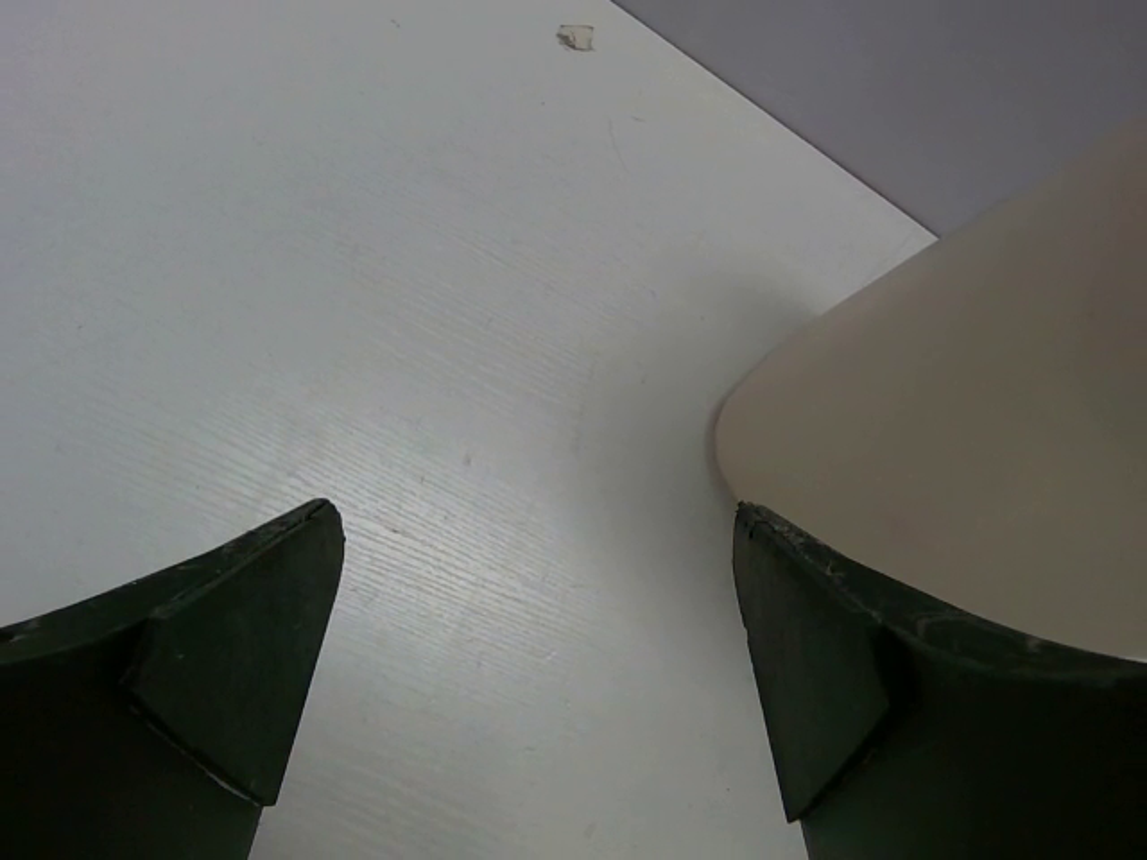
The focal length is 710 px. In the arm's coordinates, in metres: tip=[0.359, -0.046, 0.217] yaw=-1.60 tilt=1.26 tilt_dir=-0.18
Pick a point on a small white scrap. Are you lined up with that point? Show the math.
Small white scrap: at (576, 36)
Where the gripper would land if lowered straight down: (364, 605)
Error right in the image ≈ 0.099 m
Error up in the image ≈ 0.376 m
Image right, in the arm's axes = (cos(yaw), sin(yaw)) = (cos(-1.60), sin(-1.60)) = (-0.029, -1.000)
Image up, in the arm's axes = (-sin(yaw), cos(yaw)) = (1.000, -0.029)
Move = error right * image right + error up * image up = 0.099 * (-0.029, -1.000) + 0.376 * (1.000, -0.029) = (0.373, -0.110) m
Target = tip + move = (0.359, -0.046) + (0.373, -0.110) = (0.732, -0.156) m
Distance to move = sqrt(0.373^2 + (-0.110)^2) = 0.389 m
Lined up (within 0.02 m)? 0.389 >= 0.02, so no
